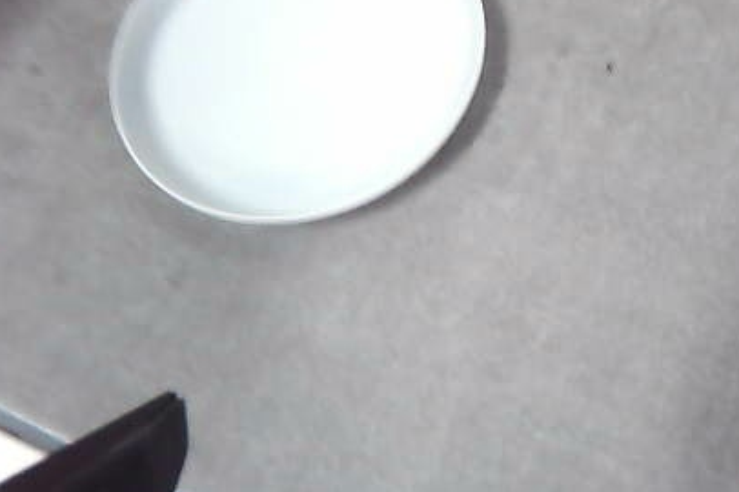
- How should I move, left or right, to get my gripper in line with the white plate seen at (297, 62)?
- left
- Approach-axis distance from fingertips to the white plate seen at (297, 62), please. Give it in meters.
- 0.312m
